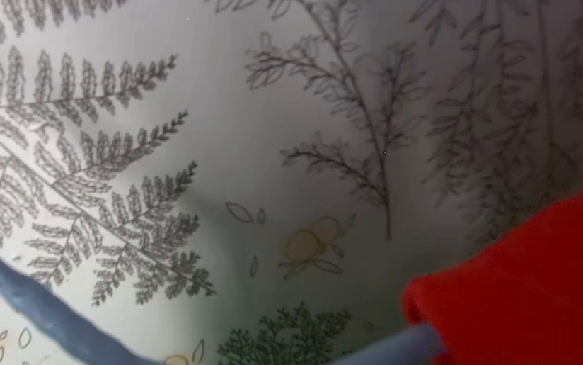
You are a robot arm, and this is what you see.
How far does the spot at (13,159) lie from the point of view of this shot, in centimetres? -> 10 centimetres
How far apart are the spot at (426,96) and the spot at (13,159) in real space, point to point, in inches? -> 4 inches
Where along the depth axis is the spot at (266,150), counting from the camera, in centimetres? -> 12 centimetres
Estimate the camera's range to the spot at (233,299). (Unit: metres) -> 0.14 metres
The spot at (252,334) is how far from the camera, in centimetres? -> 15 centimetres
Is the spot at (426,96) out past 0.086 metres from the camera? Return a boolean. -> True
